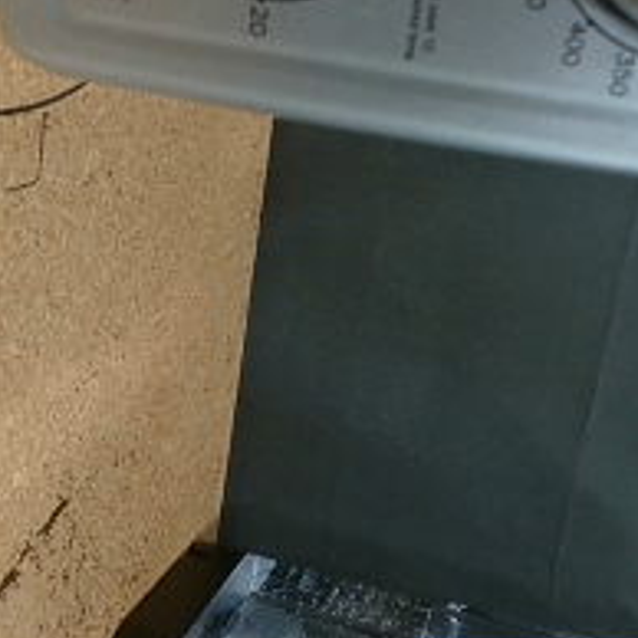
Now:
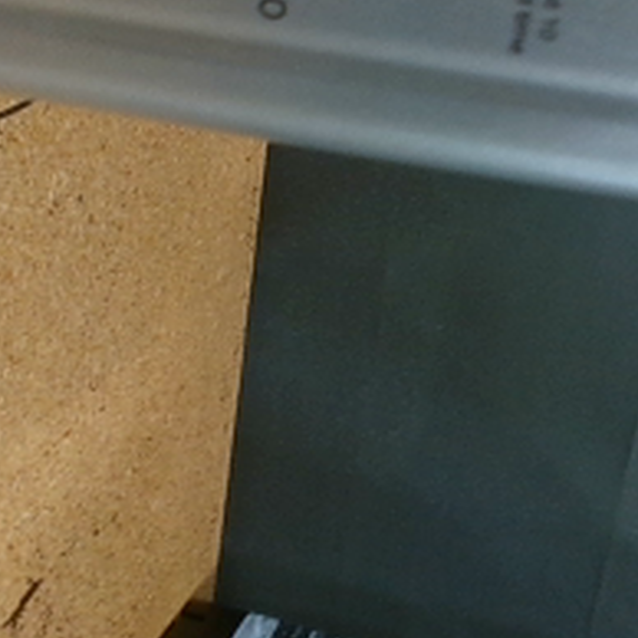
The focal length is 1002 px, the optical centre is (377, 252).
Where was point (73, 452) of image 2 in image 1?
[99, 391]
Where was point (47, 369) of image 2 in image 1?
[80, 317]
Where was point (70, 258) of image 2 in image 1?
[101, 223]
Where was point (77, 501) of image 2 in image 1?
[101, 434]
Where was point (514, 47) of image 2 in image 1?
[407, 55]
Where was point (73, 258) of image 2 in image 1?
[103, 223]
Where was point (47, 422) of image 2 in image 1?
[79, 362]
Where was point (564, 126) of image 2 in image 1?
[438, 105]
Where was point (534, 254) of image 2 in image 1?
[506, 235]
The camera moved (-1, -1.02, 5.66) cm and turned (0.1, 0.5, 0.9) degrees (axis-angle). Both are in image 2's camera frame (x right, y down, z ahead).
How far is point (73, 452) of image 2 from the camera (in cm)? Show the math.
Match in image 1: (99, 391)
Lens distortion: small
Without the rotation = (99, 391) rotated by (-0.1, -0.5, -0.9) degrees = (92, 398)
Parallax in y = 398 - 452 = -54 px
Pixels from centre = 398 - 252 = 146 px
Depth = (focal length · move down - pixels from centre · move ahead) / parallax = (1002 · (-1.02) - 146 · 5.66) / (-54) = (-1022.04 - 826.36) / (-54) = -1848.4 / (-54) = 34.2 cm
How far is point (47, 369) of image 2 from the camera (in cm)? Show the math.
Match in image 1: (80, 317)
Lens distortion: small
Without the rotation = (80, 317) rotated by (-0.1, -0.5, -0.9) degrees = (72, 324)
Parallax in y = 324 - 369 = -45 px
Pixels from centre = 324 - 252 = 72 px
Depth = (focal length · move down - pixels from centre · move ahead) / parallax = (1002 · (-1.02) - 72 · 5.66) / (-45) = (-1022.04 - 407.52) / (-45) = -1429.56 / (-45) = 31.8 cm
